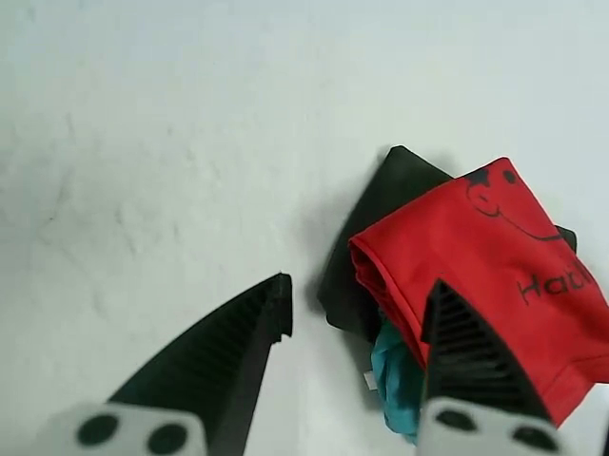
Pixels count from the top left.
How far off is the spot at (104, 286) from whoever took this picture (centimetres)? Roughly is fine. 30 cm.
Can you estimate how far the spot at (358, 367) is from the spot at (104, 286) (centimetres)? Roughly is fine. 19 cm.
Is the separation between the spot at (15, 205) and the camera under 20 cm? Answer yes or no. No.
